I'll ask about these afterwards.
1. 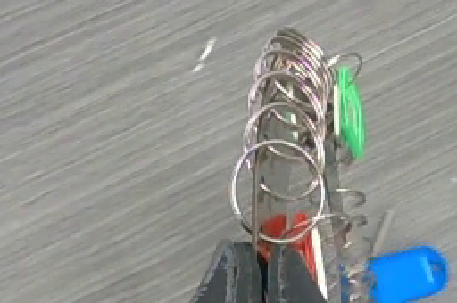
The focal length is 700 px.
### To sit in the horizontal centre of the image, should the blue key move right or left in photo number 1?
left

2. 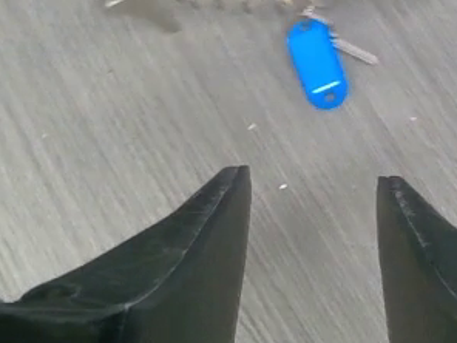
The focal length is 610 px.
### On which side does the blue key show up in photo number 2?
right

